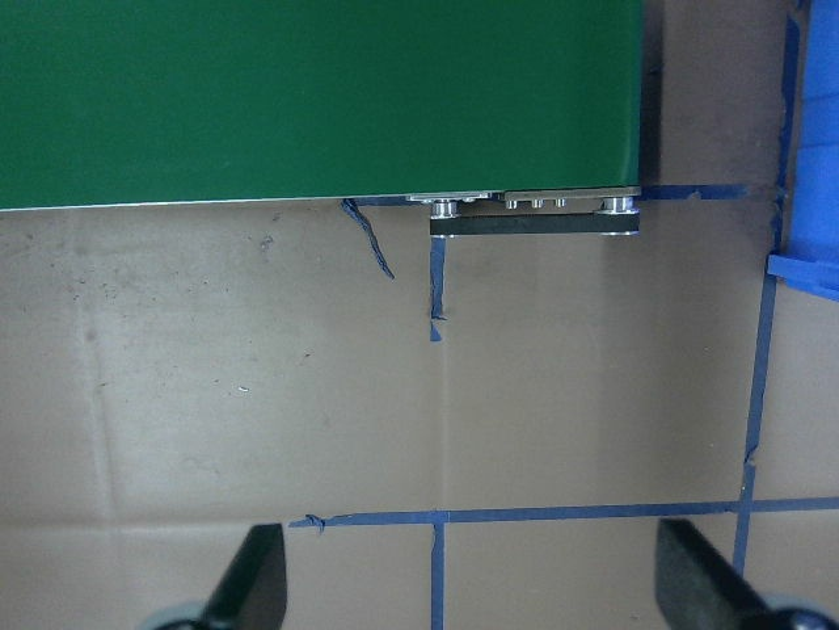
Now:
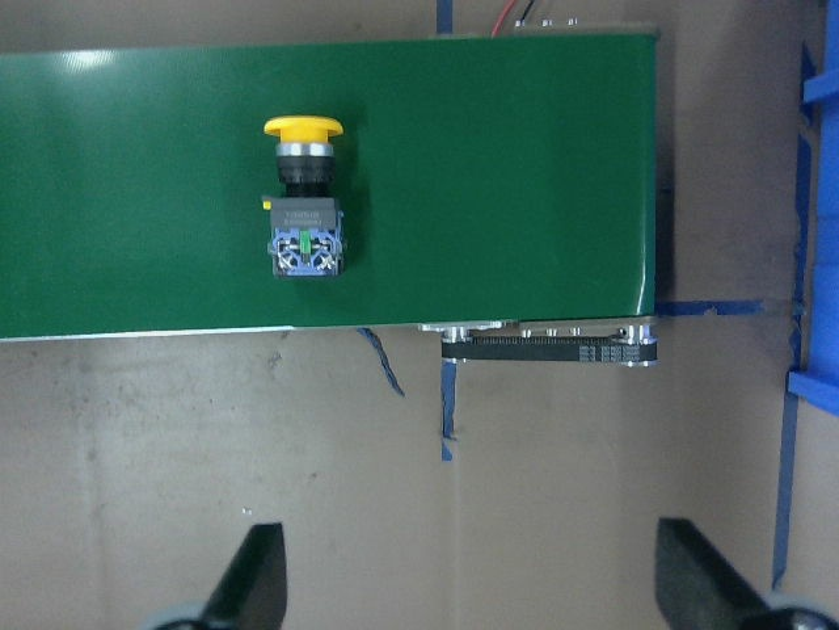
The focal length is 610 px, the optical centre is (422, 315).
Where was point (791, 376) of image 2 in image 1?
[771, 258]
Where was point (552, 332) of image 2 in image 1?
[538, 203]
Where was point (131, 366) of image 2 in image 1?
[126, 248]
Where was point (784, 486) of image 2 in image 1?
[759, 367]
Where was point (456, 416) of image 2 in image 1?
[445, 298]
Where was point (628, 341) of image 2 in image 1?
[611, 212]
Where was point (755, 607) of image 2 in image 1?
on the gripper
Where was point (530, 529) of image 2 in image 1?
[515, 407]
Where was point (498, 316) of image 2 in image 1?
[485, 187]
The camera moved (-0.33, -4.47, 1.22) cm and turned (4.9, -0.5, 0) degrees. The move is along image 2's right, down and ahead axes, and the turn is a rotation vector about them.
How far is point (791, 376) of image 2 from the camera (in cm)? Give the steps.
Match in image 1: (771, 258)
Lens distortion: small
Corrected for the turn = (771, 258) rotated by (-4.9, 0.5, 0) degrees = (777, 310)
Shift in y = 310 - 376 = -66 px
Pixels from centre = 310 - 315 = -5 px
Depth = (focal length * move down - pixels from centre * move ahead) / shift = (610 * (-4.47) - (-5) * 1.22) / (-66) = (-2726.7 - (-6.1)) / (-66) = -2720.6 / (-66) = 41.2 cm
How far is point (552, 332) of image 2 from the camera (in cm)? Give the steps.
Match in image 1: (538, 203)
Lens distortion: small
Corrected for the turn = (538, 203) rotated by (-4.9, 0.5, 0) degrees = (542, 256)
Shift in y = 256 - 332 = -76 px
Pixels from centre = 256 - 315 = -59 px
Depth = (focal length * move down - pixels from centre * move ahead) / shift = (610 * (-4.47) - (-59) * 1.22) / (-76) = (-2726.7 - (-71.98)) / (-76) = -2654.72 / (-76) = 34.9 cm
